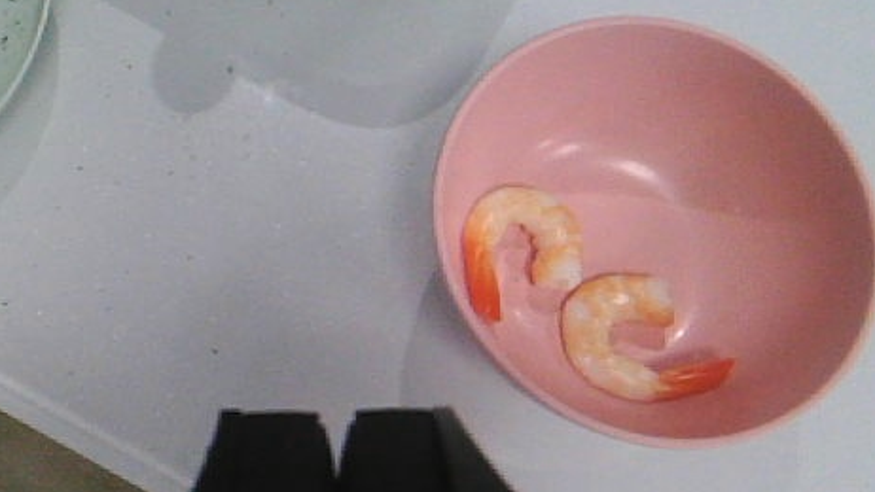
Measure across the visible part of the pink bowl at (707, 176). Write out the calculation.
Physical size ≈ 13.1 cm
Opposite edges: (452, 122), (859, 341)
Apparent size = √((859 − 452)² + (341 − 122)²) = 462 px
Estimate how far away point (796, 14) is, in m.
0.366
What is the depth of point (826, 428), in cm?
31.5
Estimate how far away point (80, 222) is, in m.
0.324
